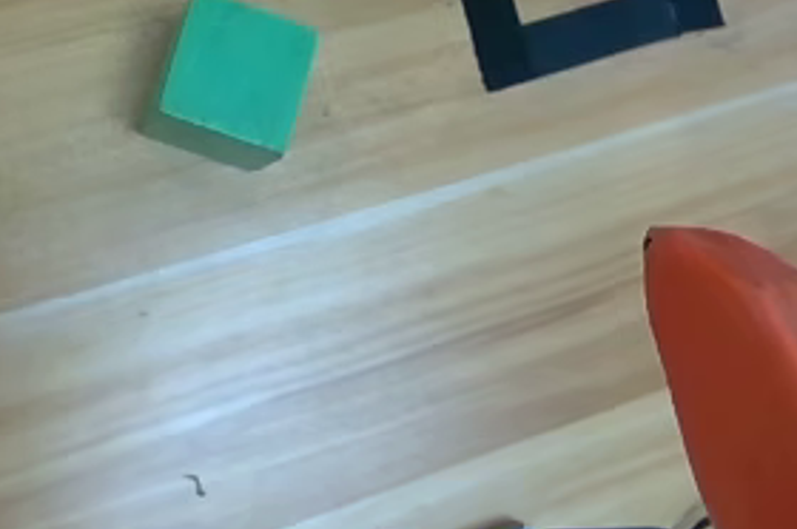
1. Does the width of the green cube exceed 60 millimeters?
No.
